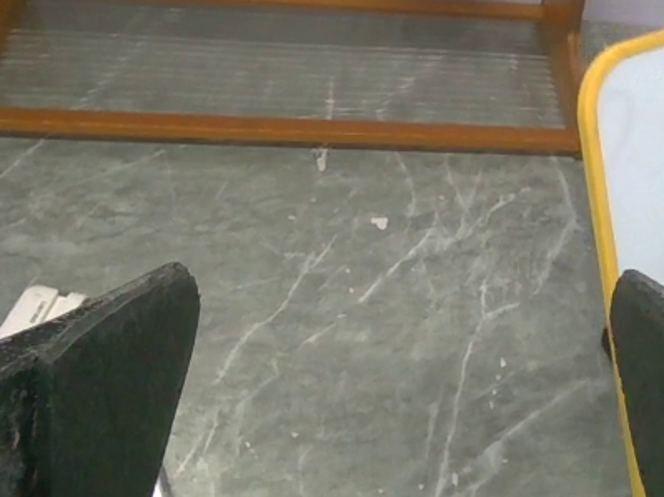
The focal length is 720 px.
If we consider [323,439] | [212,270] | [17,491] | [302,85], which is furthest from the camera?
[302,85]

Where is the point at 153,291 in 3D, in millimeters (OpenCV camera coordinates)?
(-31, 7, 133)

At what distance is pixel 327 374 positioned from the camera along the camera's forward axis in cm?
45.6

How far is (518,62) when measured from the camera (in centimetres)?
63.7

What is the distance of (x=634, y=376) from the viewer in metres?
0.125

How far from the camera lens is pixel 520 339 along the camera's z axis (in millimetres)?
470

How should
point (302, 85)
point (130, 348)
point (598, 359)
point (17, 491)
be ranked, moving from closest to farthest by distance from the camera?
point (17, 491) < point (130, 348) < point (598, 359) < point (302, 85)

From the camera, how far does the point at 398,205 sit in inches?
21.12

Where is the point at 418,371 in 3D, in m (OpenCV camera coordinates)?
(0.056, 0.077, 0.458)

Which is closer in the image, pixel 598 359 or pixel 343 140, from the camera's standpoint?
pixel 598 359

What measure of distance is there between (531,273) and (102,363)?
42.6 centimetres

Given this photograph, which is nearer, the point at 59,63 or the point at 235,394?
the point at 235,394

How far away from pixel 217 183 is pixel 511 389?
10.18 inches

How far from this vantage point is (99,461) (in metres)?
0.114

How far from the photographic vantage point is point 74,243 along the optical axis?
0.513 meters

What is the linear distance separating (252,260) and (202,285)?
37 millimetres

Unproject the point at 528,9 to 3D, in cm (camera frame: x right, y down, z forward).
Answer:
(19.1, -23.3, 66.5)

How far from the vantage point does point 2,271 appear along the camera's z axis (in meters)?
0.498

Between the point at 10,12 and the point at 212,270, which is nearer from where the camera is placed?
the point at 212,270

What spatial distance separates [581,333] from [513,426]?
0.282 ft

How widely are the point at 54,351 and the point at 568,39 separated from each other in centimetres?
57.6

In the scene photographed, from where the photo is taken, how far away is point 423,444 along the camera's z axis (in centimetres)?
43.0

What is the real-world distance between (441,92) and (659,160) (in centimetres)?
35.4
